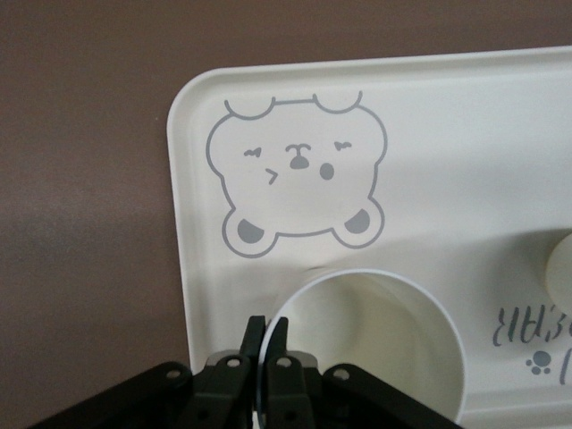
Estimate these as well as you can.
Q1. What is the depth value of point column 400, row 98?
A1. 199 millimeters.

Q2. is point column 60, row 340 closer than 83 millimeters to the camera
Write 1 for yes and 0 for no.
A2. 0

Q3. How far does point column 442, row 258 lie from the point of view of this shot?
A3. 205 millimeters.

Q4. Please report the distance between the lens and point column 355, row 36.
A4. 199 millimeters.

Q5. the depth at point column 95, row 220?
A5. 198 millimeters.

